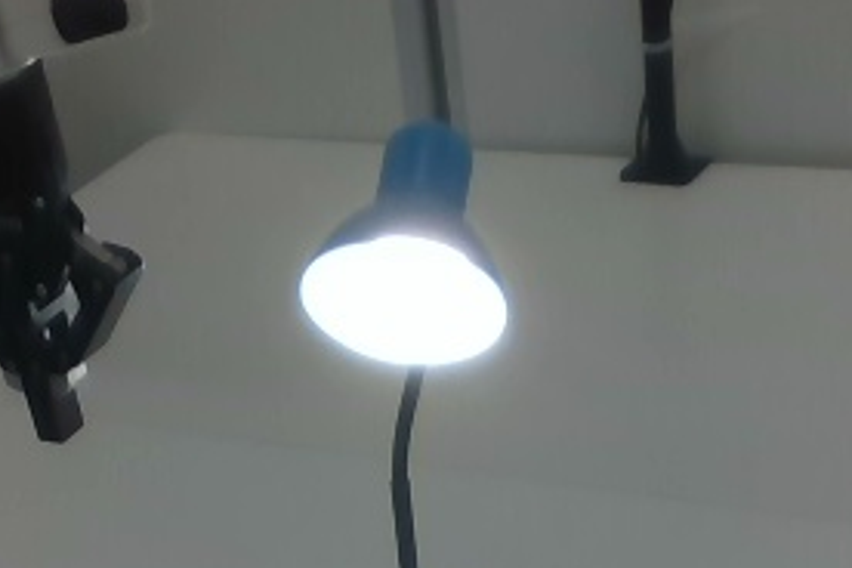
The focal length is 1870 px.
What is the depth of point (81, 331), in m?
0.851
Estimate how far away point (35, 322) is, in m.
0.857
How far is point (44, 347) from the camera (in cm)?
86.6
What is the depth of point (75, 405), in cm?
89.3
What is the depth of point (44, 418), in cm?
89.4
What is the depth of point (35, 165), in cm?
81.6
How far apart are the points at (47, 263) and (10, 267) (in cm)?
1.6
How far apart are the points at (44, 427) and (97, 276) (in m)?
0.098
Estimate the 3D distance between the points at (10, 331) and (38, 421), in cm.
4.7
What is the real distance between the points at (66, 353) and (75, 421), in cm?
4.4
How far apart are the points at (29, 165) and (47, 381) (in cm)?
11.3
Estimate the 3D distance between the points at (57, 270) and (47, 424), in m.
0.085
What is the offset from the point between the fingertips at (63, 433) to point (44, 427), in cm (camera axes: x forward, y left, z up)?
-1.2, 0.7, 0.2
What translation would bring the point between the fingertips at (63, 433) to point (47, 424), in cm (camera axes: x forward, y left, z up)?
-1.5, 0.5, 0.3
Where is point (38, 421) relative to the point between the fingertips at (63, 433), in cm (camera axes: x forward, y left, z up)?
-1.3, 0.9, 0.5
